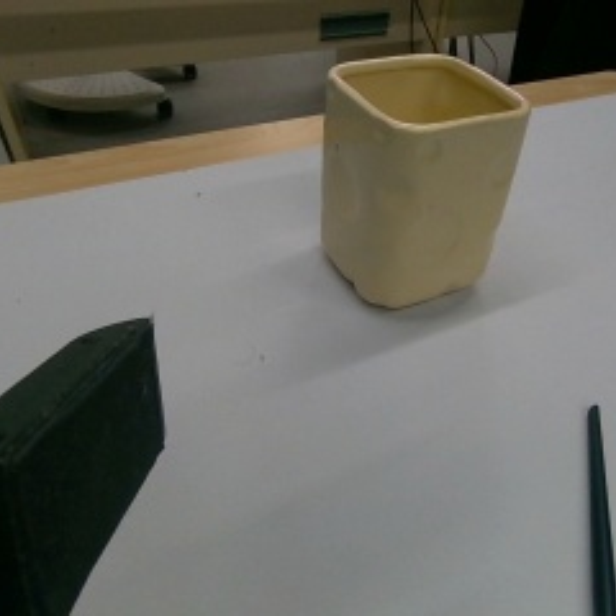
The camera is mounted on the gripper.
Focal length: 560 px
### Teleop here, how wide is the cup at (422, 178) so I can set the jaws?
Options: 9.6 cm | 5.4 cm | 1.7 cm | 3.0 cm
9.6 cm

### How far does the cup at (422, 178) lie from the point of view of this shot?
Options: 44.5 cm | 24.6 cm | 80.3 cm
24.6 cm

